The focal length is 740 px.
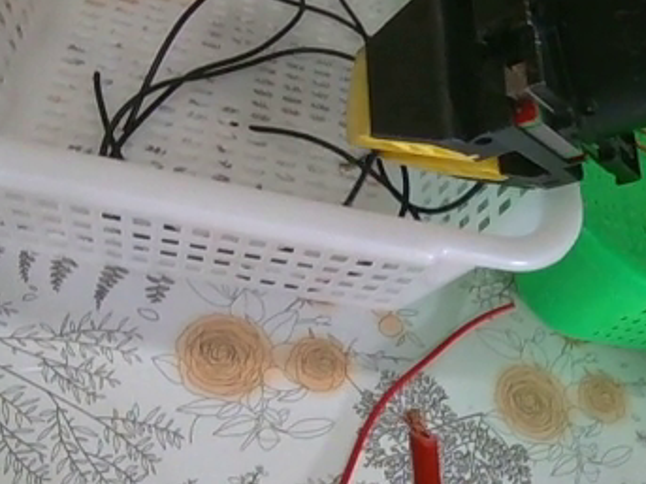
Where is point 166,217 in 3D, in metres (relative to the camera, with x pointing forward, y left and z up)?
(0.233, 0.047, 0.007)

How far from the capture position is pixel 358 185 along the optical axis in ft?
1.26

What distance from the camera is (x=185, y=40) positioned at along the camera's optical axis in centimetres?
42.1

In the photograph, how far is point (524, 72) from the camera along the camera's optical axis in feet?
0.70

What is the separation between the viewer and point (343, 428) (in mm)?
313

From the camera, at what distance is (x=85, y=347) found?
0.31 m

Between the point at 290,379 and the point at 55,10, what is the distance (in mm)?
231

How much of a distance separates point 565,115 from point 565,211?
57 millimetres

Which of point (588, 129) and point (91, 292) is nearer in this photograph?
point (588, 129)

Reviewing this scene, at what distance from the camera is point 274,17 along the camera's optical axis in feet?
1.49

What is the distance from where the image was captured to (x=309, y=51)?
44.1 centimetres

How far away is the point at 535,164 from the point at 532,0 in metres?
0.07

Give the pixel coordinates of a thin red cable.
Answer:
(368, 430)

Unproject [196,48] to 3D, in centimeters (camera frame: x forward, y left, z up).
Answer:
(41.9, 6.8, 10.6)

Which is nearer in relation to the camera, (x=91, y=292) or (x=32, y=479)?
(x=32, y=479)

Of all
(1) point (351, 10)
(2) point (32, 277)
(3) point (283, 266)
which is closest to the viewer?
(3) point (283, 266)

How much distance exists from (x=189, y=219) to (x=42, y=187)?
0.04 m

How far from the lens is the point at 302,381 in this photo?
32.1 centimetres
